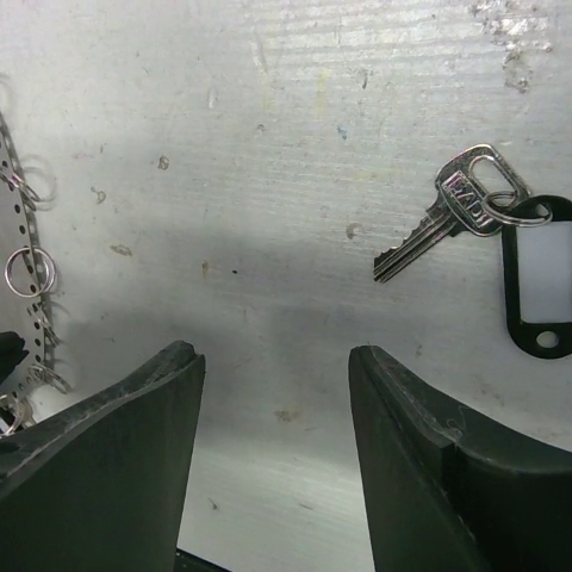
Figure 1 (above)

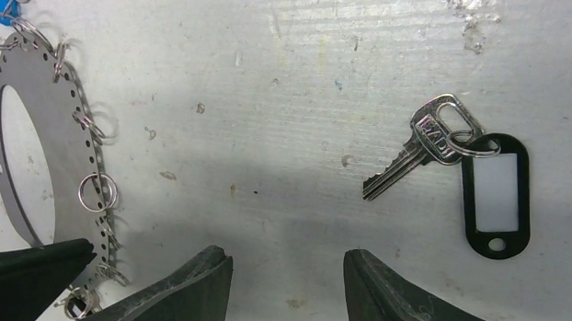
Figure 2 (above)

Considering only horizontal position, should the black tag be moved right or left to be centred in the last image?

Left

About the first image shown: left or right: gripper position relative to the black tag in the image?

Left

